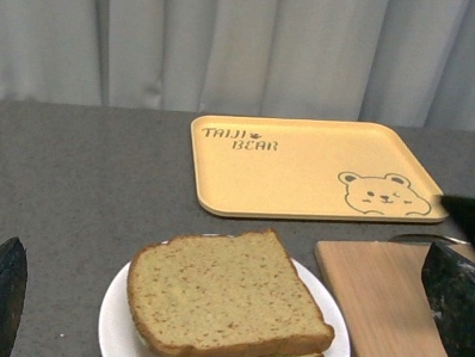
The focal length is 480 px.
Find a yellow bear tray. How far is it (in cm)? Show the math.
Location: (260, 167)
Edge pixels: (194, 165), (427, 173)
Size in the image = sqrt((427 - 194)^2 + (173 - 165)^2) = 233 px
Real size: about 31.4 cm
Distance from the camera = focal length * real size / size in the image = 480 * 31.4 / 233 = 64.7 cm
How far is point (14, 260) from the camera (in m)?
0.093
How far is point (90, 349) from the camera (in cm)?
38.6
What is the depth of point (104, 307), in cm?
38.0
